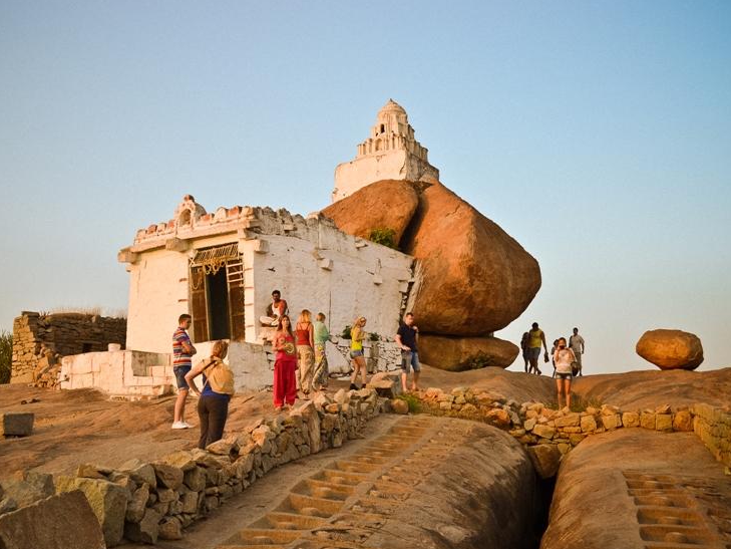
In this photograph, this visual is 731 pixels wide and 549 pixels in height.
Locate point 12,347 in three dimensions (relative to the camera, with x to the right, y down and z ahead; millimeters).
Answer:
(-9629, 1996, 20255)

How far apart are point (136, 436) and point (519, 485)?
5.80m

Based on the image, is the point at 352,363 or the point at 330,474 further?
the point at 352,363

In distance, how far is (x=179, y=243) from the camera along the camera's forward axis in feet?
57.2

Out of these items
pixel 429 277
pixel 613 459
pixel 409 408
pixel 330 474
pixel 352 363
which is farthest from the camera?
pixel 429 277

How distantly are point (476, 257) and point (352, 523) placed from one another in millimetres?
14632

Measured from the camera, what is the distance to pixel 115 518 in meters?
6.31

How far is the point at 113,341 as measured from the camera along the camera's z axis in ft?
71.8

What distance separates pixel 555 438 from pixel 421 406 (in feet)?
8.11

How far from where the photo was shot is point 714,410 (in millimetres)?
10760

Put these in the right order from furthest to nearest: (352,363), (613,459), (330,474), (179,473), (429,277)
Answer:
(429,277) → (352,363) → (613,459) → (330,474) → (179,473)

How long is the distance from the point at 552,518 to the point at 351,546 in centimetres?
377

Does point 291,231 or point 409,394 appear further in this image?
point 291,231

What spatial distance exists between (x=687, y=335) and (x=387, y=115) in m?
14.0

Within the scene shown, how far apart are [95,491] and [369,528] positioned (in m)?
2.53

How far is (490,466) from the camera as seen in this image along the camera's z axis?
35.7 ft

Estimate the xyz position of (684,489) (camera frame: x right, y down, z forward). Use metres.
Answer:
(3.70, 2.49, 8.74)

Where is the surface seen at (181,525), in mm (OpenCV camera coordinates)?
(-1761, 2405, 7142)

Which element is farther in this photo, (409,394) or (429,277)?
(429,277)

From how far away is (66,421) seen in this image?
42.8ft

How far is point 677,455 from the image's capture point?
35.8 feet

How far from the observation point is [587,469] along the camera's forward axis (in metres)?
10.7

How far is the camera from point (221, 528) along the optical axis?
284 inches
